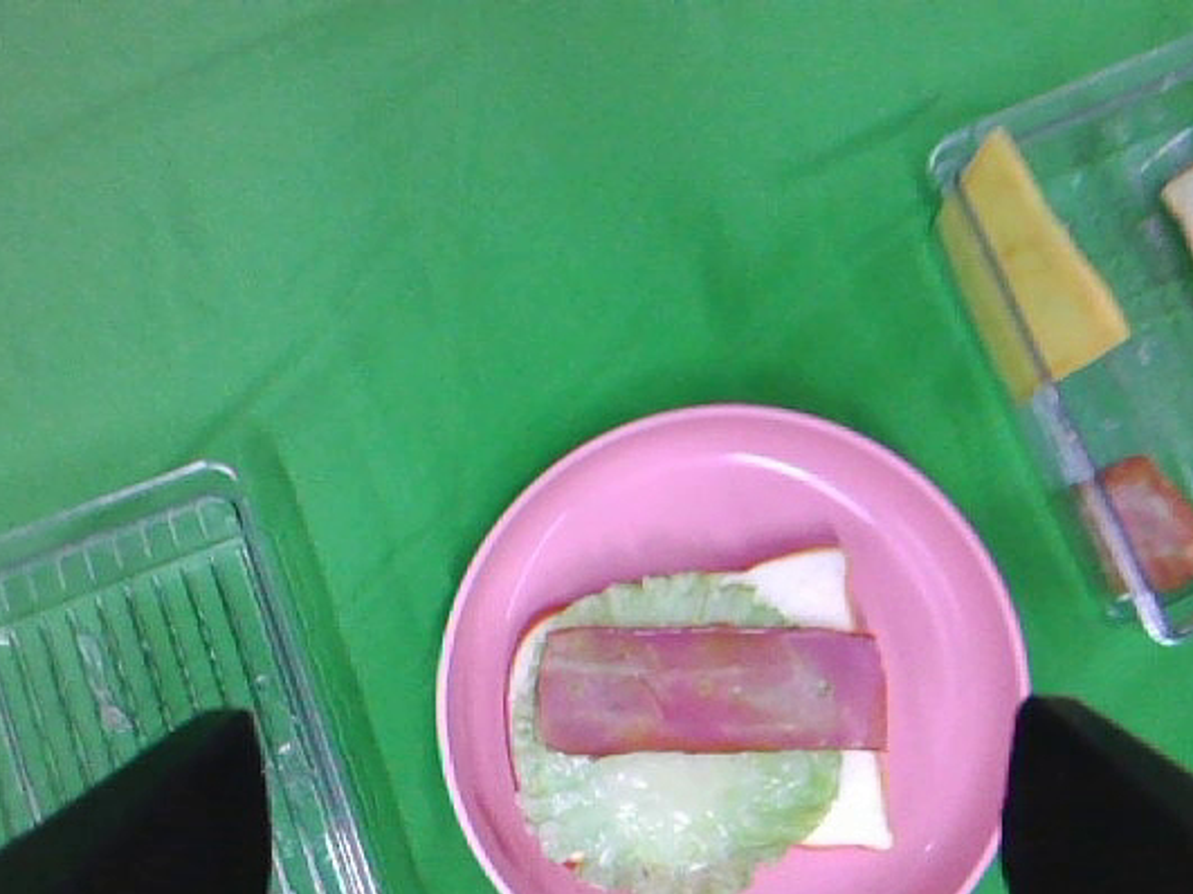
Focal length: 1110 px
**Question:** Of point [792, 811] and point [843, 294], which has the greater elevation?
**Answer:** Point [792, 811]

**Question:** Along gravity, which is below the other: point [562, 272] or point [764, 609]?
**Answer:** Point [562, 272]

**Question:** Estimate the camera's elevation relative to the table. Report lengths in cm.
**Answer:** 43.0 centimeters

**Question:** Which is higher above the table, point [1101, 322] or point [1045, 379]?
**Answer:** Point [1101, 322]

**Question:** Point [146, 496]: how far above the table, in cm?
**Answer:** 2.4 centimeters

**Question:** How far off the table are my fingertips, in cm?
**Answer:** 30.6 centimeters

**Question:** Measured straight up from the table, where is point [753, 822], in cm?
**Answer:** 2.6 centimeters

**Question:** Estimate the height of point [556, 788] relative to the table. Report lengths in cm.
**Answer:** 2.5 centimeters

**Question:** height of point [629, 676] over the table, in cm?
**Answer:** 3.2 centimeters

